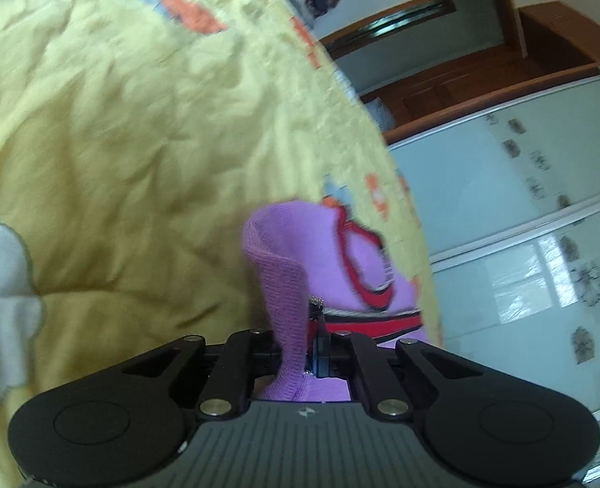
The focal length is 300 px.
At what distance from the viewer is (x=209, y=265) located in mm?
140

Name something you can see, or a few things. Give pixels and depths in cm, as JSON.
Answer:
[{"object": "purple knit garment", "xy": [321, 256], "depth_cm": 24.1}, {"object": "glossy wardrobe doors", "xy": [519, 284], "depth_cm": 90.1}, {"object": "yellow bedspread", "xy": [146, 138], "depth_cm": 12.2}]

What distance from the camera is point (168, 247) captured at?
12.0 centimetres

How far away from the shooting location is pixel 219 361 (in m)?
0.080

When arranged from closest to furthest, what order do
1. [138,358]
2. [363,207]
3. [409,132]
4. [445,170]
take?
[138,358], [363,207], [445,170], [409,132]

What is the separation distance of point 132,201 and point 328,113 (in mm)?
371

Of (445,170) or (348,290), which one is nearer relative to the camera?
(348,290)

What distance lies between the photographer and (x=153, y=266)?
0.111m

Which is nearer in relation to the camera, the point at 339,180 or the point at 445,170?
the point at 339,180

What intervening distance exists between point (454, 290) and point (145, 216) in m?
1.163

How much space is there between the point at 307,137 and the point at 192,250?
204 mm

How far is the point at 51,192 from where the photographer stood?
3.02 inches

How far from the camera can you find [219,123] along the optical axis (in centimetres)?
17.5

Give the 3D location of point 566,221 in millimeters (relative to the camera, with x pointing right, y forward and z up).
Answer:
(1060, 858, 96)

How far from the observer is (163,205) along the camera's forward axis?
123 millimetres

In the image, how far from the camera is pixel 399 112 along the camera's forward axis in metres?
2.184

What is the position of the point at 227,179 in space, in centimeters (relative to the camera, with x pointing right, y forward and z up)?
(-4.2, 16.9, 3.7)

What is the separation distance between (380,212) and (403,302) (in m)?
0.155
